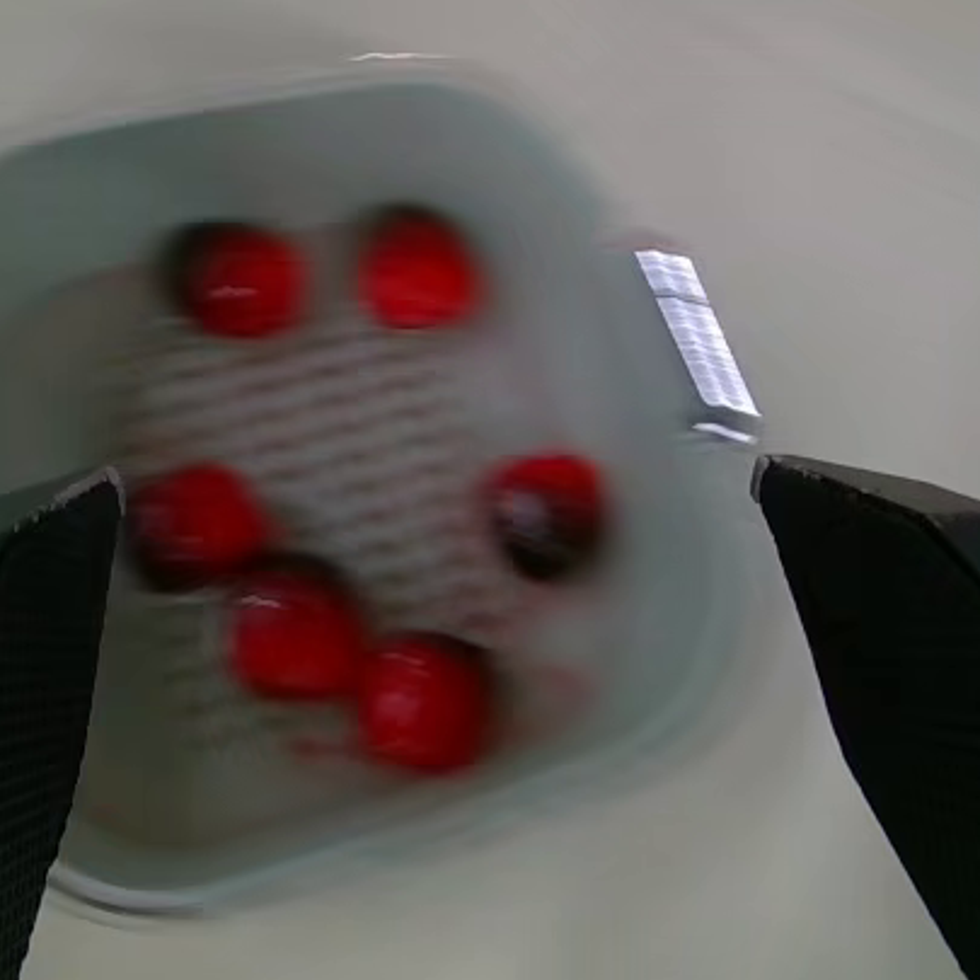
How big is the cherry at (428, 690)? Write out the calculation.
Physical size ≈ 2.9 cm
Endpoints: (420, 771), (435, 634)
Apparent size = √((435 − 420)² + (771 − 634)²) = 138 px
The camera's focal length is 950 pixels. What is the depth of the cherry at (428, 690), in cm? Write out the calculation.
Depth = focal length × physical size ÷ apparent size = 950 × 2.9 ÷ 138 = 20.0 cm
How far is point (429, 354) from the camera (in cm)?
23.6
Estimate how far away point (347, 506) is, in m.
0.224
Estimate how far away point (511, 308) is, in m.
0.223
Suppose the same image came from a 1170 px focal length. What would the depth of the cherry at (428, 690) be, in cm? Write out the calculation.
Depth = focal length × physical size ÷ apparent size = 1170 × 2.9 ÷ 138 = 24.6 cm
